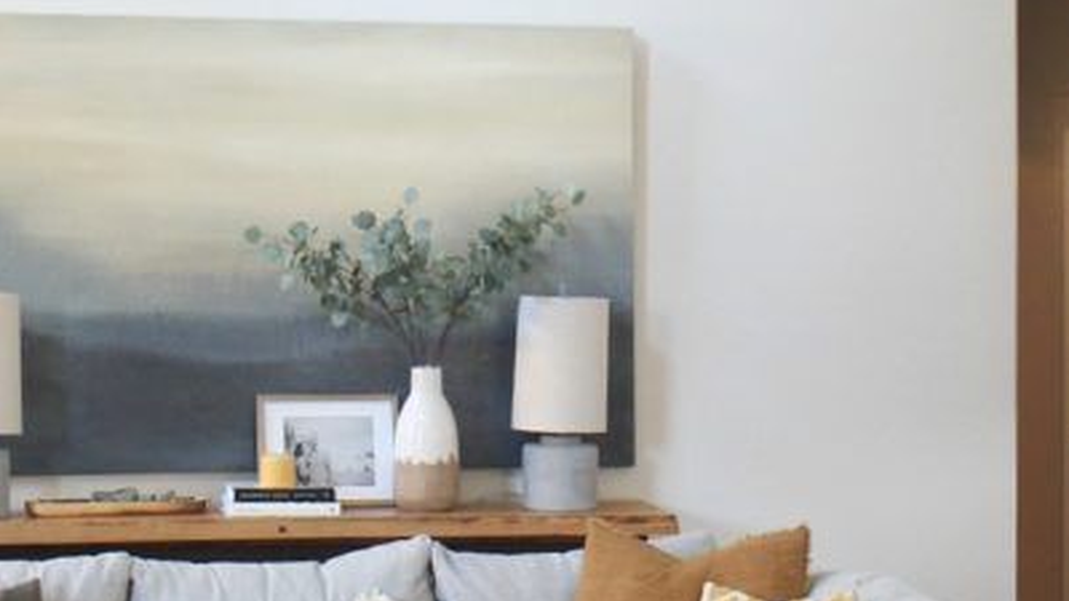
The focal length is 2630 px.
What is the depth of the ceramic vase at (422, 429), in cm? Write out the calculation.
Opposite edges: (426, 364), (426, 510)
Actual size ~ 37.6 cm
Size in pixels = 510 - 364 = 146 px
Distance = focal length * actual size / size in pixels = 2630 * 37.6 / 146 = 677.3 cm
